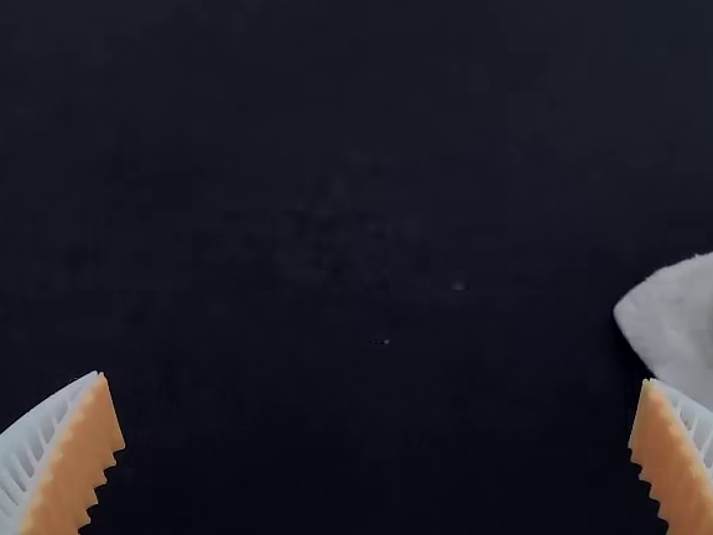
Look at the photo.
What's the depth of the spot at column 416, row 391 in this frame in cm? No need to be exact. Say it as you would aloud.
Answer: Twenty-two centimetres
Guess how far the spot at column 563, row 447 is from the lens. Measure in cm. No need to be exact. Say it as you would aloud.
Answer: Twenty-two centimetres
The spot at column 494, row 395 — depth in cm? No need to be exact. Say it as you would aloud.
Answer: Twenty-three centimetres
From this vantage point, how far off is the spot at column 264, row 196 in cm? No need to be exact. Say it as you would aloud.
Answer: Twenty-five centimetres
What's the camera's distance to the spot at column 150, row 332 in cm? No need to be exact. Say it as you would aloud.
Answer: Twenty-two centimetres
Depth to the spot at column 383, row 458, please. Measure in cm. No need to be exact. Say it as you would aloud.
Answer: Twenty-one centimetres
